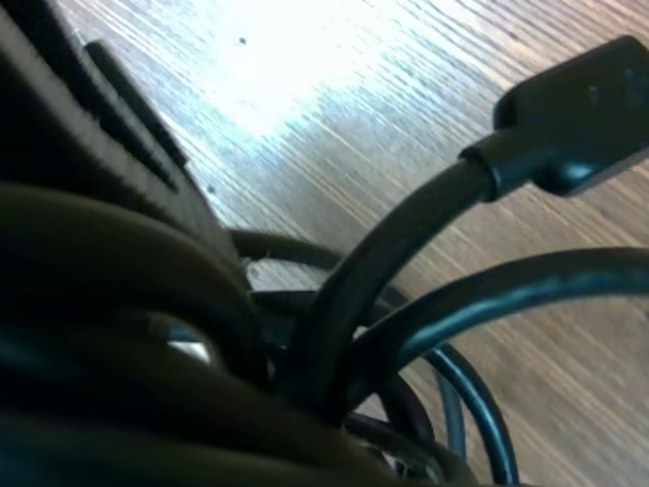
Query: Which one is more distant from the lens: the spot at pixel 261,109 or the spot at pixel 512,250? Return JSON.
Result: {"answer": "spot at pixel 261,109"}
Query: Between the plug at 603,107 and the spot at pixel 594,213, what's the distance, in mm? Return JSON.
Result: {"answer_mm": 92}
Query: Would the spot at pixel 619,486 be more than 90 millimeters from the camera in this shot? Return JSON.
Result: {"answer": true}
